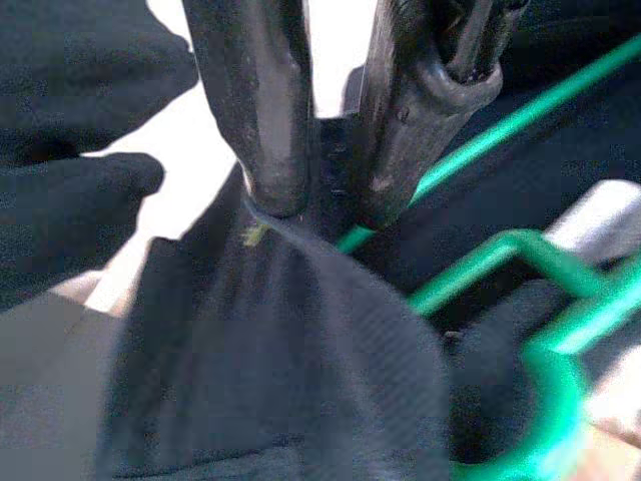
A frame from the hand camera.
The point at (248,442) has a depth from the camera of 8 cm.
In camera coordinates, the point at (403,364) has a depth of 7 cm.
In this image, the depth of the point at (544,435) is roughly 7 cm.
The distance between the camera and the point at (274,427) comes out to 8 cm.
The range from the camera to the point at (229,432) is 9 cm.
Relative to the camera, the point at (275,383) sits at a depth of 9 cm.
